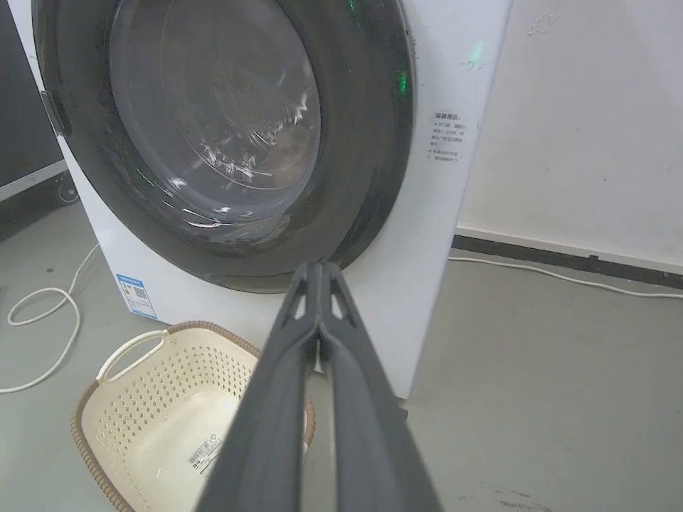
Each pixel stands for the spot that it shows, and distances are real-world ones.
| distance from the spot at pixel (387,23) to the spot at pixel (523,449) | 25.2 inches |
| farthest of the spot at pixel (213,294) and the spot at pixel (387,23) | the spot at pixel (213,294) |
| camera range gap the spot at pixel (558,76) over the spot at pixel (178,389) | 6.0 inches |
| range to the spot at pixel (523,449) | 22.9 inches |
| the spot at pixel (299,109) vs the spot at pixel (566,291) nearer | the spot at pixel (299,109) |
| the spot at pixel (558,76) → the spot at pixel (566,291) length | 19.6 inches |
